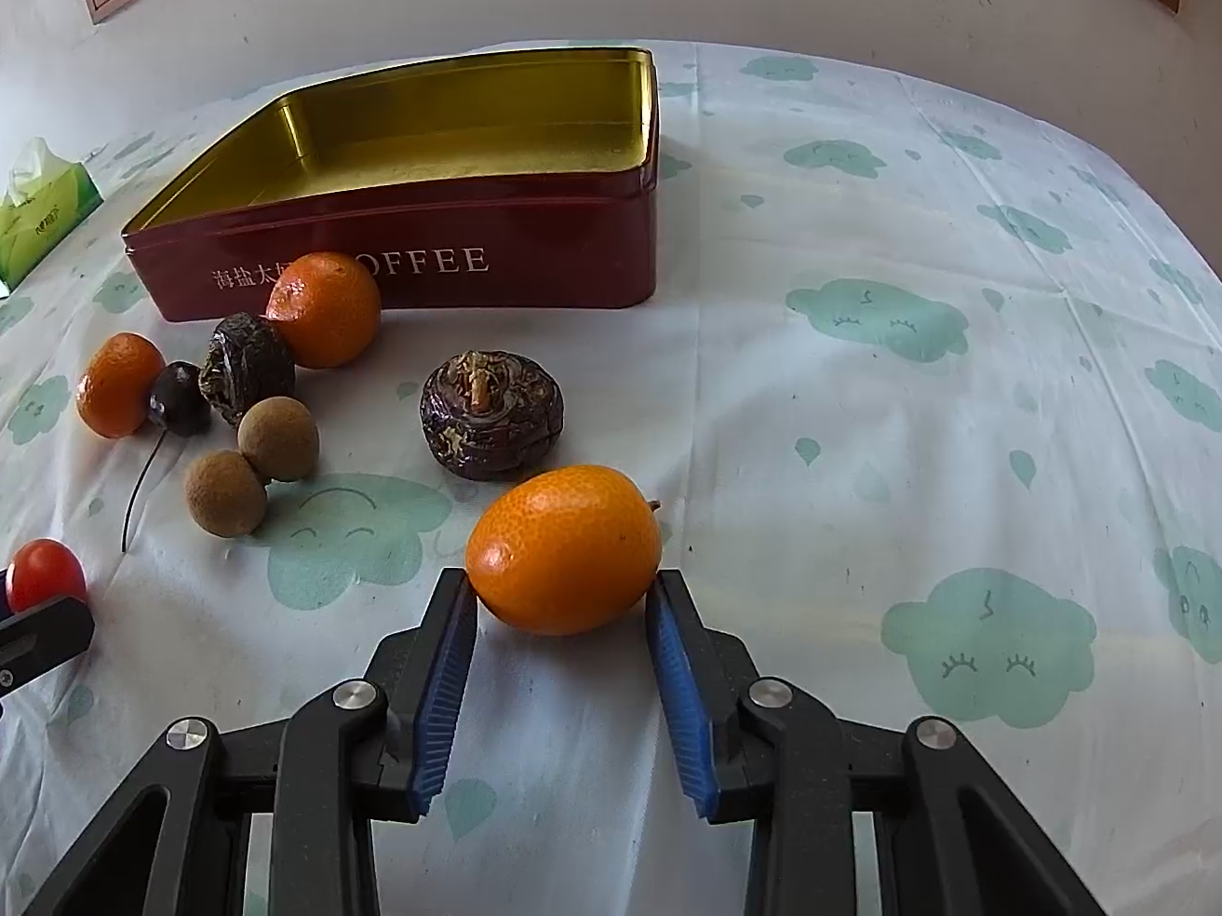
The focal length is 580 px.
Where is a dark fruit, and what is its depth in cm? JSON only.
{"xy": [487, 410], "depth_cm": 14.2}
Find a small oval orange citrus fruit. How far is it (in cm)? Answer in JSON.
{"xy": [564, 553], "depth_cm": 10.5}
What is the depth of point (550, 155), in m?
0.278
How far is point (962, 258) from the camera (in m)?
0.204
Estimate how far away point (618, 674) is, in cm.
11.9
